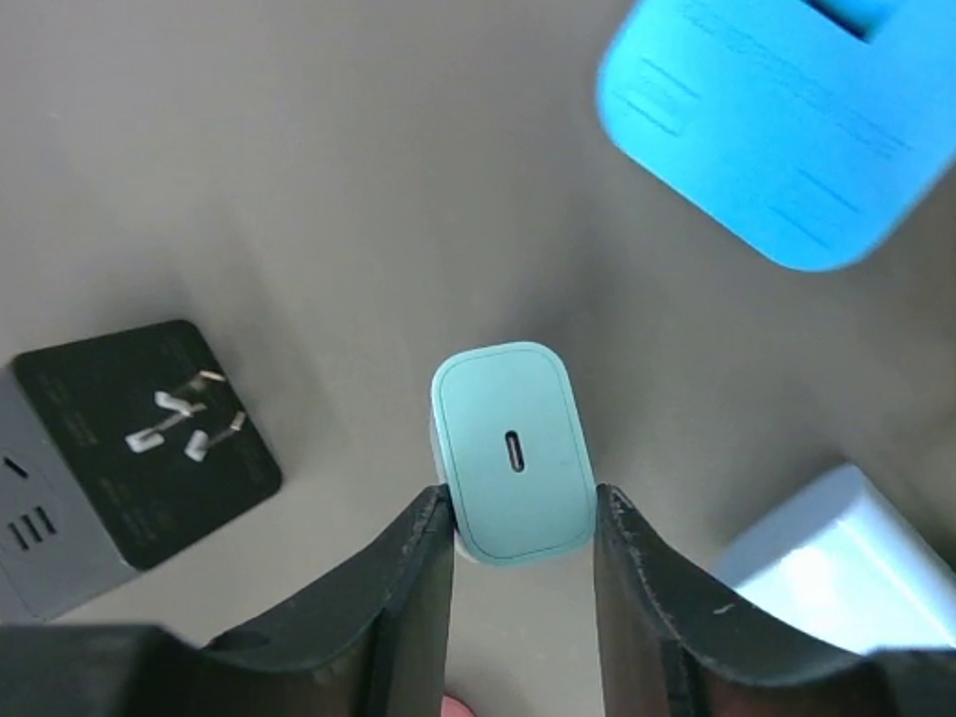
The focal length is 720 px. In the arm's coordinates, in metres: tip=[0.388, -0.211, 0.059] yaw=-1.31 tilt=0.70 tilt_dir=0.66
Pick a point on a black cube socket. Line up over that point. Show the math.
Black cube socket: at (102, 453)
Where the gripper would land: (523, 505)
Gap right in the image: about -0.107 m
Gap up in the image: about 0.004 m
Image right, in the arm's axes = (cos(yaw), sin(yaw)) = (cos(-1.31), sin(-1.31)) = (0.258, -0.966)
Image up, in the arm's axes = (-sin(yaw), cos(yaw)) = (0.966, 0.258)
Move = gap right * image right + gap up * image up = -0.107 * (0.258, -0.966) + 0.004 * (0.966, 0.258) = (-0.024, 0.104) m
New position = tip + move = (0.388, -0.211) + (-0.024, 0.104) = (0.364, -0.107) m
Length of the move = sqrt((-0.024)^2 + 0.104^2) = 0.107 m
Lined up before moving (within 0.02 m)? 0.107 >= 0.02, so no
